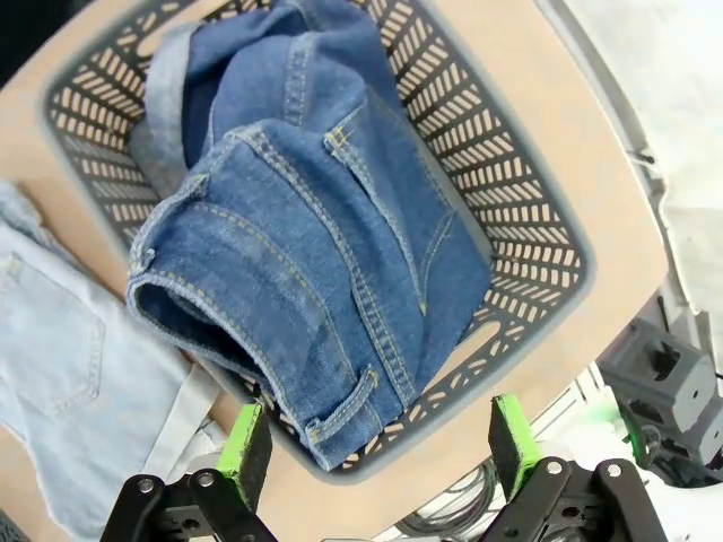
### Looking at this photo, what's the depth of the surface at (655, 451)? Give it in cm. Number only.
56.0

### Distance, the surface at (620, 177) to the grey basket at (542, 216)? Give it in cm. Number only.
21.2

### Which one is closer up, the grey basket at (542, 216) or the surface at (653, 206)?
grey basket at (542, 216)

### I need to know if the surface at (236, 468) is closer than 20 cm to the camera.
yes

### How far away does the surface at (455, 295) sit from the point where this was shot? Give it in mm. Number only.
300

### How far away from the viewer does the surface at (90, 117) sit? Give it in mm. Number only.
220

